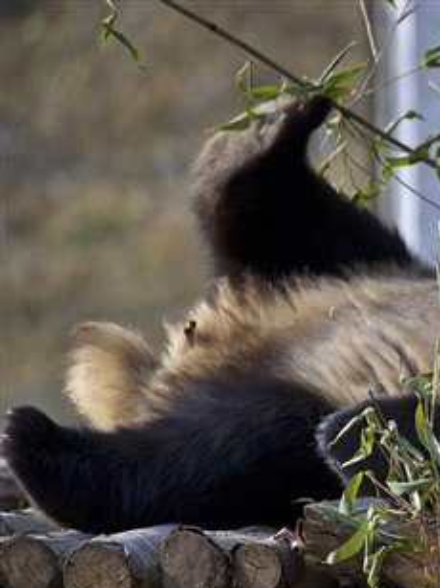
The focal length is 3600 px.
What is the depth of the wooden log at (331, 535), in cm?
598.4
